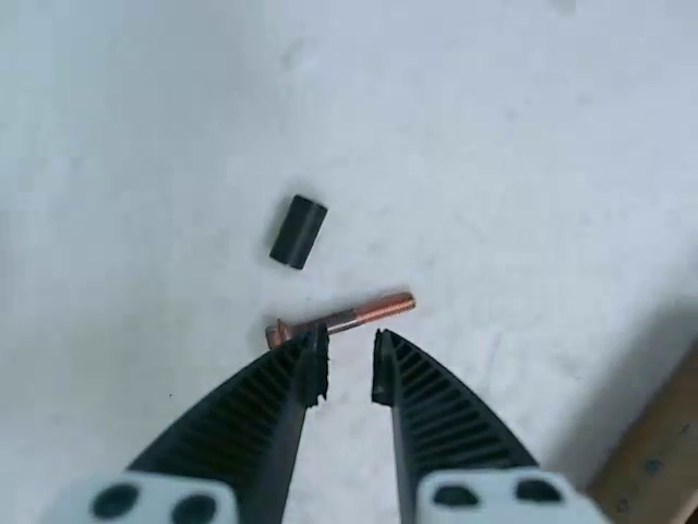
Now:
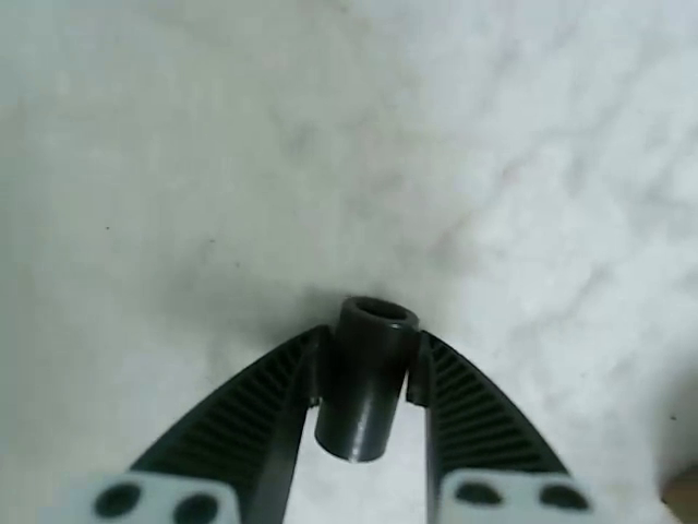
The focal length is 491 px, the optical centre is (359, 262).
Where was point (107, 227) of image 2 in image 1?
hidden
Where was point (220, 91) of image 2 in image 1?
hidden
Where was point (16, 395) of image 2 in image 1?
out of view
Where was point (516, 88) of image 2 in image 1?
hidden
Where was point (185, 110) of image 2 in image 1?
hidden
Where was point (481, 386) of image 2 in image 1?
on the gripper
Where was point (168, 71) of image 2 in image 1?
hidden
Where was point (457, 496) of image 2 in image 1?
on the gripper
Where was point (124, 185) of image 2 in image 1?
hidden
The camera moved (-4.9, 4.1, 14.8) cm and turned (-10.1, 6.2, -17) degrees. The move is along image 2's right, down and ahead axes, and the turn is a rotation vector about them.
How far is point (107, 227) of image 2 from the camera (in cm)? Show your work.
Match in image 1: hidden, so can't triangulate
Estimated depth: about 10.8 cm
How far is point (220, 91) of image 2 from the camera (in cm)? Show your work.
Match in image 1: hidden, so can't triangulate
Estimated depth: about 10.3 cm
